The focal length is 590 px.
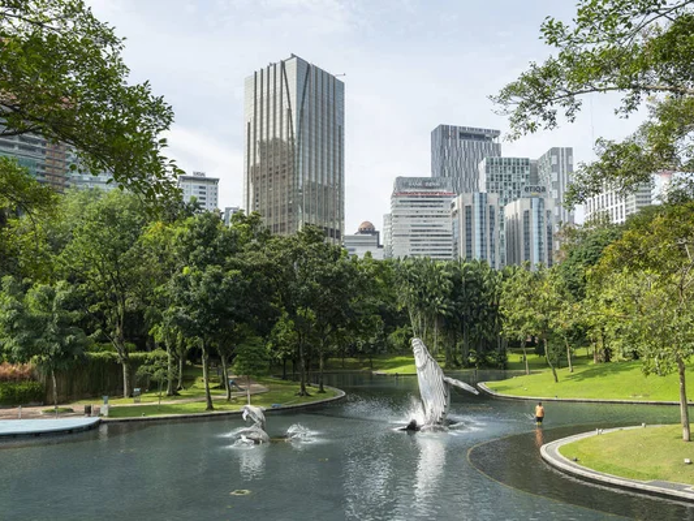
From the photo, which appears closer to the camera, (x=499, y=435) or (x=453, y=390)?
(x=499, y=435)

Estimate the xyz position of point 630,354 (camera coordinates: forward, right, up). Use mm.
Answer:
(27737, 13400, -4458)

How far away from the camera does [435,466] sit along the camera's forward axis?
79.0 ft

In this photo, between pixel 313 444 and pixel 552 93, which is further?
pixel 313 444

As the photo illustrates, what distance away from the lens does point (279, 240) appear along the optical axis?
174 feet

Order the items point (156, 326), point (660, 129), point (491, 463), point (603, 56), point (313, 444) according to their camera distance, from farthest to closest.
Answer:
1. point (156, 326)
2. point (313, 444)
3. point (491, 463)
4. point (660, 129)
5. point (603, 56)

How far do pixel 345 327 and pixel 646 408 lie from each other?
2685 centimetres

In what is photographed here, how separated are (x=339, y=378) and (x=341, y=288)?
1196 inches

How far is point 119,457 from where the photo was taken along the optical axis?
1045 inches

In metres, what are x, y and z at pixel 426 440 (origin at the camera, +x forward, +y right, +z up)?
(29.94, 4.04, -9.18)

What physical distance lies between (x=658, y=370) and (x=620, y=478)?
4.52m

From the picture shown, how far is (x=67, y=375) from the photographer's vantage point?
149 ft

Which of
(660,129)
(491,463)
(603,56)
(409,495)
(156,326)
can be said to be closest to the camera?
(603,56)

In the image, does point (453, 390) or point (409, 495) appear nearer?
point (409, 495)

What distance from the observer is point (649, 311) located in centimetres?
2178

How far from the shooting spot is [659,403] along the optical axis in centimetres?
4261

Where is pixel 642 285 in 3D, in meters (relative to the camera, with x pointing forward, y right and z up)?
(26.16, 13.16, -1.13)

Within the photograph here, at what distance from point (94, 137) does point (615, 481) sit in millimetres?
19910

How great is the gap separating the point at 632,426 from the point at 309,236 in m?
31.2

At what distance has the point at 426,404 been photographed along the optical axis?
3348 centimetres

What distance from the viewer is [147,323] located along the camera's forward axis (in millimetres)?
62945

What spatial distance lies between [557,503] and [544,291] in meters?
38.0

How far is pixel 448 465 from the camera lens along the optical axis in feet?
79.7
